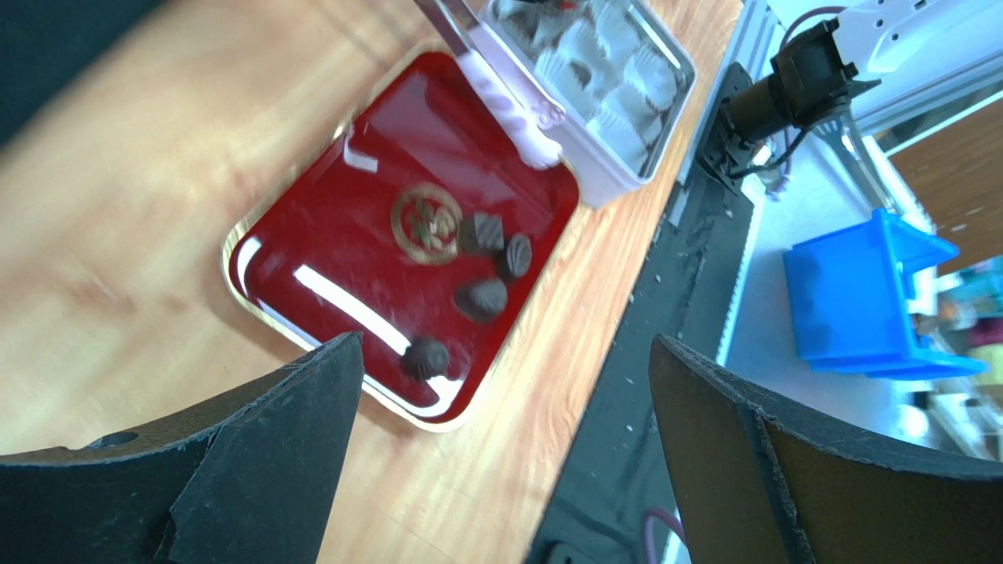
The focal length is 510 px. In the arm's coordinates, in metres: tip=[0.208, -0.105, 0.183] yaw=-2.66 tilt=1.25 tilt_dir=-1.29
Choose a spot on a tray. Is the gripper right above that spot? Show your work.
Tray: at (343, 223)
Spot straight below the gripper: (348, 399)
Error right in the image ≈ -0.016 m
Error up in the image ≈ 0.104 m
Image right, in the arm's axes = (cos(yaw), sin(yaw)) = (cos(-2.66), sin(-2.66)) = (-0.886, -0.463)
Image up, in the arm's axes = (-sin(yaw), cos(yaw)) = (0.463, -0.886)
Move = error right · image right + error up · image up = -0.016 · (-0.886, -0.463) + 0.104 · (0.463, -0.886) = (0.062, -0.085) m
New position = tip + move = (0.208, -0.105) + (0.062, -0.085) = (0.270, -0.190) m
Distance to move = √(0.062² + (-0.085)²) = 0.105 m
Lined up (within 0.02 m)? 0.105 ≥ 0.02, so no
